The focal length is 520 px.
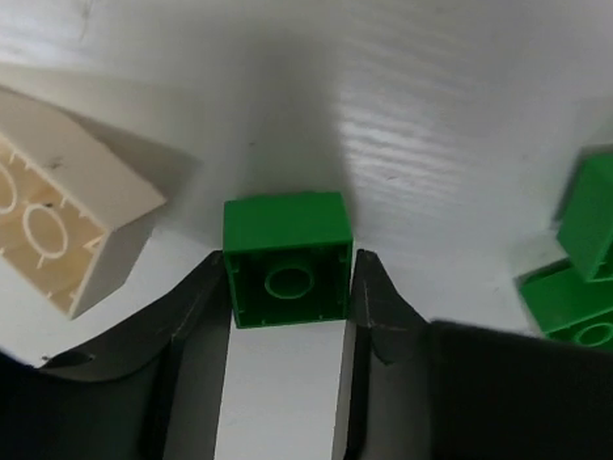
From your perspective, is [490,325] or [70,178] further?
[490,325]

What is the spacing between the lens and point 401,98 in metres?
0.128

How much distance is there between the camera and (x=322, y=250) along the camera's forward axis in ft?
0.448

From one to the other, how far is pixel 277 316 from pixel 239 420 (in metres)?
0.098

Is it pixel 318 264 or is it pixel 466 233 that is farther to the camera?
pixel 466 233

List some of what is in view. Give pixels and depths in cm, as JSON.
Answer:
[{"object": "single green lego", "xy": [288, 258], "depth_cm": 13.4}]

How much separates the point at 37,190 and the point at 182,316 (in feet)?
0.148

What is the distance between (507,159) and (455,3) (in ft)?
0.163

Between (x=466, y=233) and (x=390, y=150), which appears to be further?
(x=466, y=233)

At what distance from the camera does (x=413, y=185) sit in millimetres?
147

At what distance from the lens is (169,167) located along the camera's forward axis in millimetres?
133

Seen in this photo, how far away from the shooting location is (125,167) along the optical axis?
4.67 inches

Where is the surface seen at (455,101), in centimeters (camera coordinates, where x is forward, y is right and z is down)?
(13.1, 3.8, -3.3)

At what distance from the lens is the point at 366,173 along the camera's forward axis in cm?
14.3

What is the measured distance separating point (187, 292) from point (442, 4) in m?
0.087

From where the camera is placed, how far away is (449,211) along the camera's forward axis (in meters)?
0.156

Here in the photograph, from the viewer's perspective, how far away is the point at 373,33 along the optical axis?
0.381ft

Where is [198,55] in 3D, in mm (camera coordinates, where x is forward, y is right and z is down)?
(114, -25, -40)
